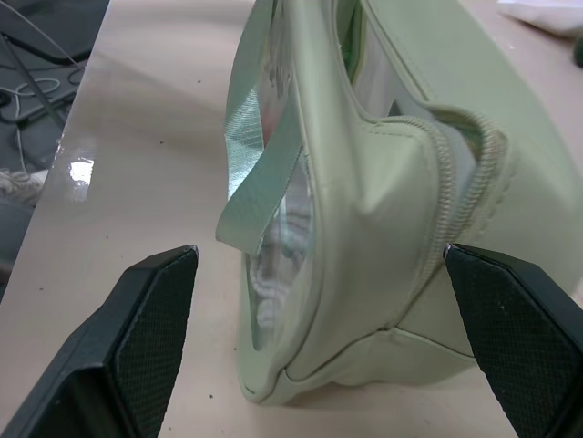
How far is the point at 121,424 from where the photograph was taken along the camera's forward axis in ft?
0.20

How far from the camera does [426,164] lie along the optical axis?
3.37 inches

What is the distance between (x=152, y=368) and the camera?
69 mm

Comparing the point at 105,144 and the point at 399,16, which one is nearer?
the point at 399,16

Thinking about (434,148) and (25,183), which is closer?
(434,148)

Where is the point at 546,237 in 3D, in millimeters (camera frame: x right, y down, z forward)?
(72, 5, 100)

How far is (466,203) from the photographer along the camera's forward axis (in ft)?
0.29

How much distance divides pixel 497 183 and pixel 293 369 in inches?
3.32

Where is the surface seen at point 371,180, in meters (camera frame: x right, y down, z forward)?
(0.020, -0.010, 0.088)

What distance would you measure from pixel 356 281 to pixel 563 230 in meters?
0.06

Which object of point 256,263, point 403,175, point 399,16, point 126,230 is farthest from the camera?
point 126,230

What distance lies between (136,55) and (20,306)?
267mm

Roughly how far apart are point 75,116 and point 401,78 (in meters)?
0.28

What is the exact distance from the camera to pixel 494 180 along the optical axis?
87mm

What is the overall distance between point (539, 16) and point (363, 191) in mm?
666

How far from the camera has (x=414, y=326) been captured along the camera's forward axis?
0.11m

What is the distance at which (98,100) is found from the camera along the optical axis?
0.31m

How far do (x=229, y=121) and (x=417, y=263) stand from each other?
0.563 feet

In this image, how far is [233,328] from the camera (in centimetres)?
20.3

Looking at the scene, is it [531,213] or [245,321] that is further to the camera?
[245,321]

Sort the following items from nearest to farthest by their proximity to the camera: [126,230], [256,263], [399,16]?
[399,16], [256,263], [126,230]

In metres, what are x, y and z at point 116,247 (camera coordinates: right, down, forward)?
(-0.107, 0.017, 0.224)

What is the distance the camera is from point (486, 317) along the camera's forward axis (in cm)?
8.1
